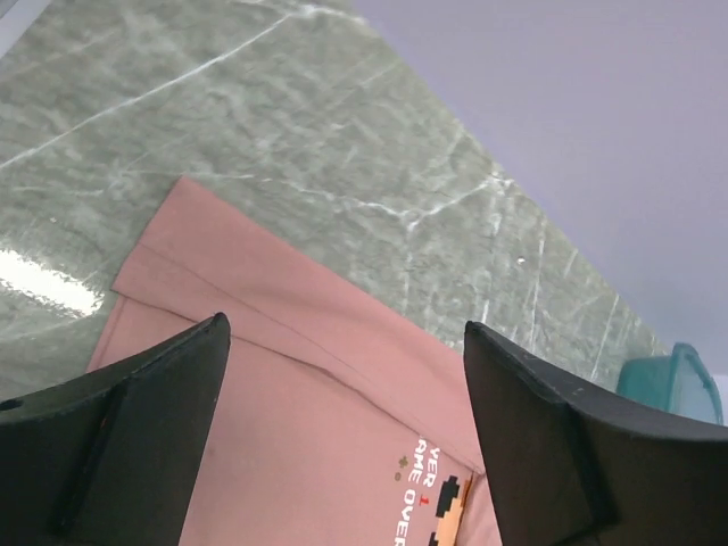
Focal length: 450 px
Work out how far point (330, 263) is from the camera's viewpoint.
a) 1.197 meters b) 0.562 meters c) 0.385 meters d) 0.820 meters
c
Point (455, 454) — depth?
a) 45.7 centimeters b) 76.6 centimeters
a
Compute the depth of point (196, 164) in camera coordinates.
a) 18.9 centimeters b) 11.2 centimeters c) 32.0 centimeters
c
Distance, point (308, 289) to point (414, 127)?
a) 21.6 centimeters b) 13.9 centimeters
a
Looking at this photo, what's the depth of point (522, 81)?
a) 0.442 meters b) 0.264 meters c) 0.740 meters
a
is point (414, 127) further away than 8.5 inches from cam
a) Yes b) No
a
